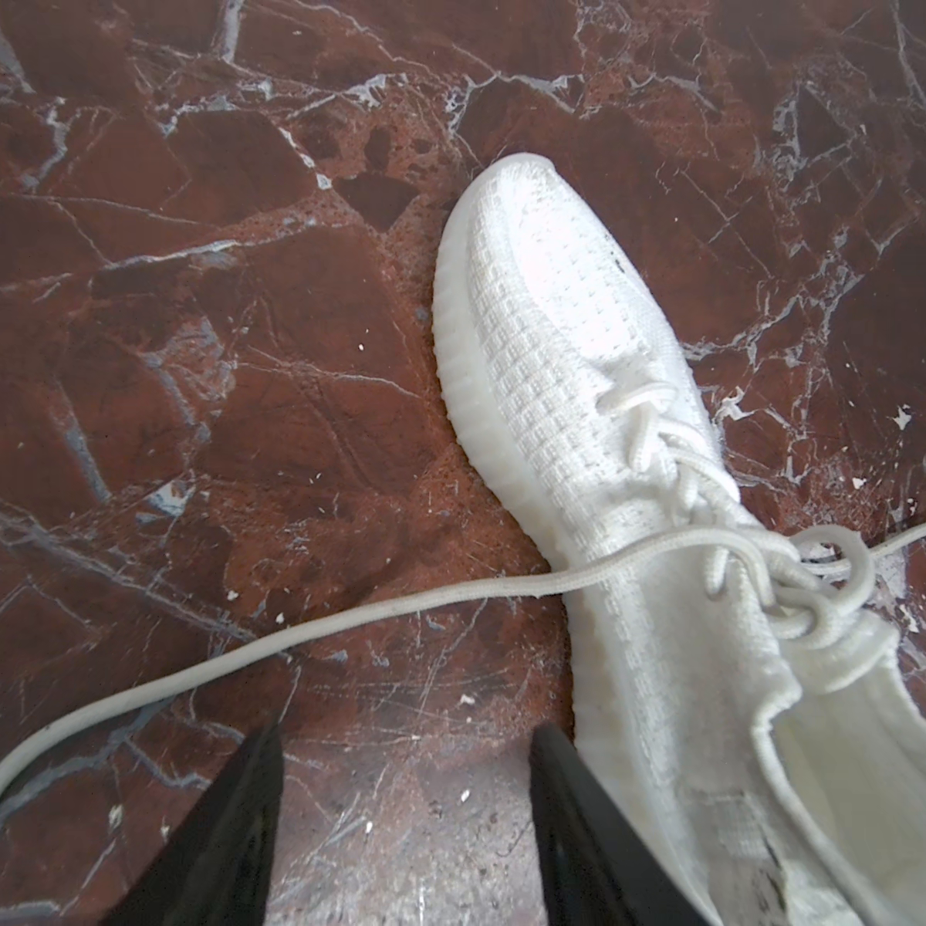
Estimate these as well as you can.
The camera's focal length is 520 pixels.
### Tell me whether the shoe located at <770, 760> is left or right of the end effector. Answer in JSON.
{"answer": "right"}

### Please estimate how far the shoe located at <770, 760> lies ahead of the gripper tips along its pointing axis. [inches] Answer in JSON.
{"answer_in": 0.4}

